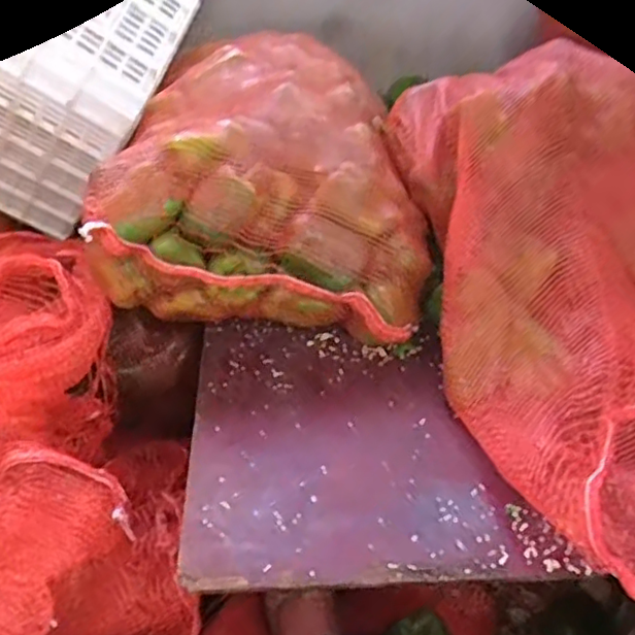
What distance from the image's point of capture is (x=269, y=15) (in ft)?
5.54

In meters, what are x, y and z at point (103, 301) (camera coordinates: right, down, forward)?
(-0.296, -0.022, 0.904)

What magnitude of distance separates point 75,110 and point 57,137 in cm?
10.0

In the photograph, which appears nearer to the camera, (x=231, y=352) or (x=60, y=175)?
(x=231, y=352)

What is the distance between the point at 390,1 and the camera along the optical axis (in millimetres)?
1411

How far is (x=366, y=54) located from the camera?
154.6cm

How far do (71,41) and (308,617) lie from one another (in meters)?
0.91

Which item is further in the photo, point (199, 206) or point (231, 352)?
point (231, 352)

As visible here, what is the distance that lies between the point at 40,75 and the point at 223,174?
414 mm

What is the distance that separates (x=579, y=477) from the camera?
64.1 centimetres

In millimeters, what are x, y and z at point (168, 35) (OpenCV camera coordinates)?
(-253, -478, 1110)

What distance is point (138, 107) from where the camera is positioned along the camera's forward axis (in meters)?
1.02

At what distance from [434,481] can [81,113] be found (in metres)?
0.77

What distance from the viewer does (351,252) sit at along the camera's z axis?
0.81 metres

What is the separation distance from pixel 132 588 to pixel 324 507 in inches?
11.46

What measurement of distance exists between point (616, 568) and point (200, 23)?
5.668ft

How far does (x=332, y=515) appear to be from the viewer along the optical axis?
25.80 inches

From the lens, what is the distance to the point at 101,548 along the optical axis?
2.431 ft

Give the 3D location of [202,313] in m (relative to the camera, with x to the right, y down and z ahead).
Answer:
(-0.155, -0.005, 0.885)

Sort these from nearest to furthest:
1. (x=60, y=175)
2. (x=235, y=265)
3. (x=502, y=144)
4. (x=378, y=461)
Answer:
(x=378, y=461) → (x=235, y=265) → (x=502, y=144) → (x=60, y=175)

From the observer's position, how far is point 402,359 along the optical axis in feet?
2.95

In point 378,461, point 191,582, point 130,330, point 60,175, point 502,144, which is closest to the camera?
point 191,582

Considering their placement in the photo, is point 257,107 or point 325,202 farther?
point 257,107
